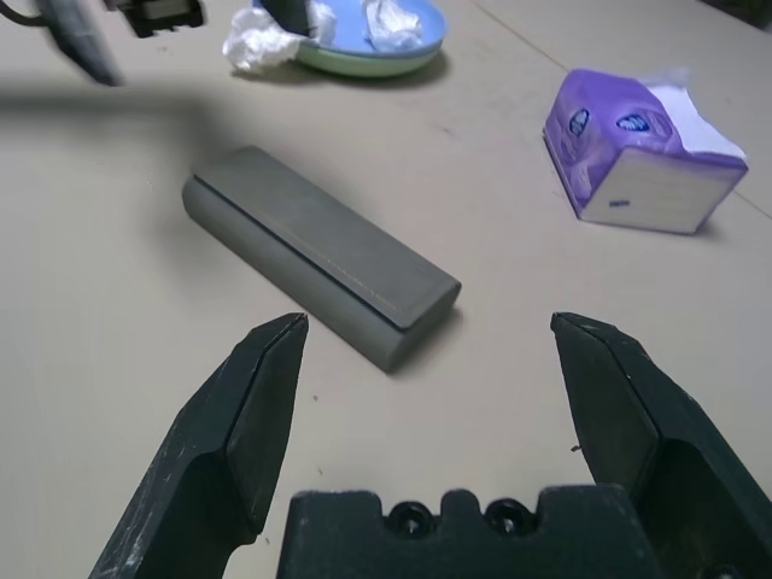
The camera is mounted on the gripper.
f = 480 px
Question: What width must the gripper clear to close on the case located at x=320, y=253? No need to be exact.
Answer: 6 centimeters

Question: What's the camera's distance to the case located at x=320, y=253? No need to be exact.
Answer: 23 centimeters

